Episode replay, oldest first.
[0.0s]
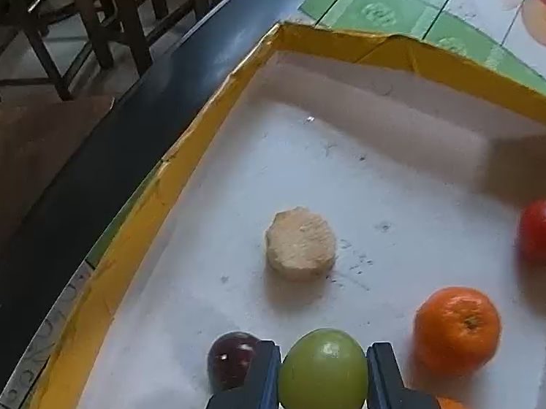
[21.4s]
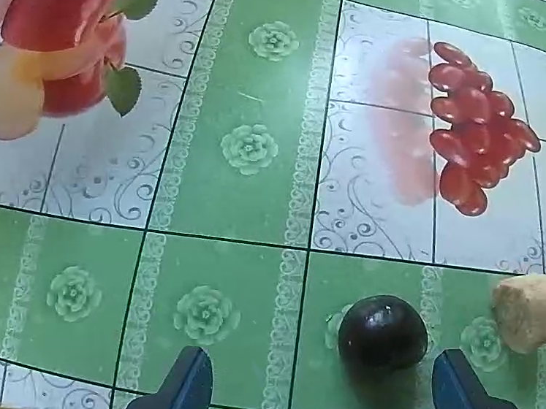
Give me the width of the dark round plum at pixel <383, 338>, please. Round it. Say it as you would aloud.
three centimetres

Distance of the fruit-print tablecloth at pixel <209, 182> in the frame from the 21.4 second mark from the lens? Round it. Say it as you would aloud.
seventeen centimetres

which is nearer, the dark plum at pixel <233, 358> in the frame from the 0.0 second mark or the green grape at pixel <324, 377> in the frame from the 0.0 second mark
the green grape

